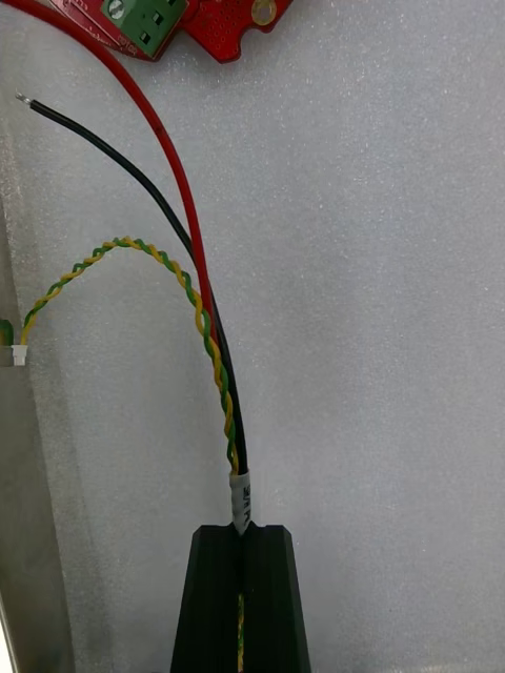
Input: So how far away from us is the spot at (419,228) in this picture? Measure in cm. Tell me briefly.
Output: About 11.3 centimetres from the camera.
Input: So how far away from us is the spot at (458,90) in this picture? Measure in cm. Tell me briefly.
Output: About 10.6 centimetres from the camera.
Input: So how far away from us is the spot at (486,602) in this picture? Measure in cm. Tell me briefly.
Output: About 13.4 centimetres from the camera.
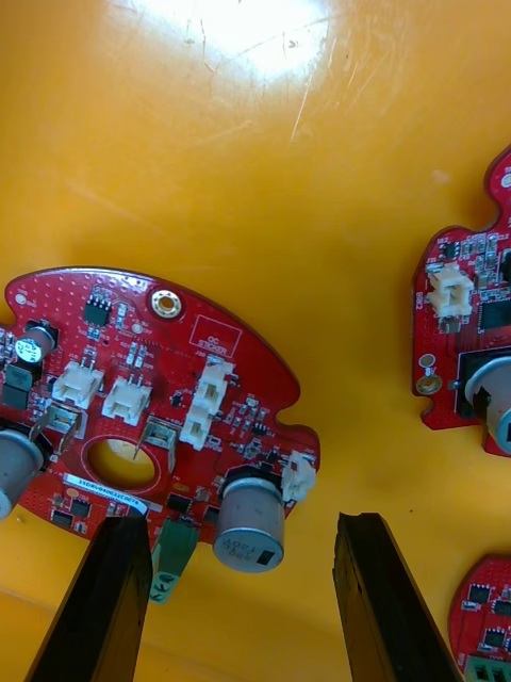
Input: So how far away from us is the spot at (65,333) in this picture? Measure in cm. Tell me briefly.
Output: About 8.9 centimetres from the camera.
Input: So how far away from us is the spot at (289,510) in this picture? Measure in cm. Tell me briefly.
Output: About 11.1 centimetres from the camera.
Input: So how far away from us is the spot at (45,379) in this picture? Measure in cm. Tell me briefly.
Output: About 9.5 centimetres from the camera.
